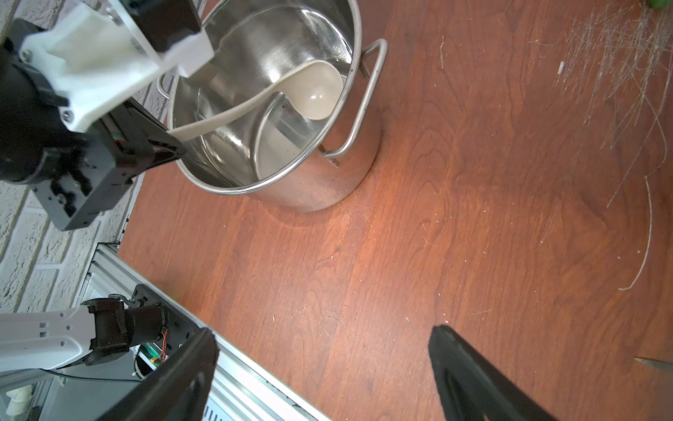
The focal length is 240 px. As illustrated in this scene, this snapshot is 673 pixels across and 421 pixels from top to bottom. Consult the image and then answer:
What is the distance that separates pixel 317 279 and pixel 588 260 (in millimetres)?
323

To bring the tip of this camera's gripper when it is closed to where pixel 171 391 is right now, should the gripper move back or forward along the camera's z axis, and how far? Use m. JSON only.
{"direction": "back", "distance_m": 0.030}

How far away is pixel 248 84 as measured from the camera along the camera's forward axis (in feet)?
1.323

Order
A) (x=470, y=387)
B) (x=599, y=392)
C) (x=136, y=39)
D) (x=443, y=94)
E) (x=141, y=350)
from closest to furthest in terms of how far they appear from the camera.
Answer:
(x=470, y=387)
(x=136, y=39)
(x=599, y=392)
(x=443, y=94)
(x=141, y=350)

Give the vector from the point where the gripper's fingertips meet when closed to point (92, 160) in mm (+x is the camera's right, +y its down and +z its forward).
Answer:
(-148, -78, 54)

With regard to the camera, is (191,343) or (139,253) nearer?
(191,343)

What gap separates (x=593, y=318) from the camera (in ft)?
0.811

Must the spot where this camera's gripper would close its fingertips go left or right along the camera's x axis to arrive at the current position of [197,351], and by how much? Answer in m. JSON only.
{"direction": "left", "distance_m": 0.044}

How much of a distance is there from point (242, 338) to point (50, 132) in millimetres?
359

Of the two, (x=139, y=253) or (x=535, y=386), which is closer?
(x=535, y=386)

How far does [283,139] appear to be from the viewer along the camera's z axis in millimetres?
433

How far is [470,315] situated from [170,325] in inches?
19.87

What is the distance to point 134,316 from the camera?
0.406 m

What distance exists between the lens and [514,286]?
0.906 feet

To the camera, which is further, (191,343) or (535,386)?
(535,386)

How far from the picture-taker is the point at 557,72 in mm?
296

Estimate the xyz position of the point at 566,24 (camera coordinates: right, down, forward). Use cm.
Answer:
(30.9, -21.7, 30.2)

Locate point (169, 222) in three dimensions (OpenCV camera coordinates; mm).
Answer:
(-341, 33, 515)

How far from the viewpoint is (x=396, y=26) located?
15.42 inches

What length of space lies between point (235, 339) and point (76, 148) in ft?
1.158

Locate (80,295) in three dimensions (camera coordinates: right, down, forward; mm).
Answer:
(-610, 206, 587)

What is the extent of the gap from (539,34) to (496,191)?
8.03 inches

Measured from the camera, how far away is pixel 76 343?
1.083ft

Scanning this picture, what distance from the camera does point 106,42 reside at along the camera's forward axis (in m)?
0.132

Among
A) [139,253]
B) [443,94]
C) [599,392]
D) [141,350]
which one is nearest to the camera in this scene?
[599,392]

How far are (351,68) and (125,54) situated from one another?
0.162 metres

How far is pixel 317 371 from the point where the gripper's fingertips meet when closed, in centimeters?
30.3
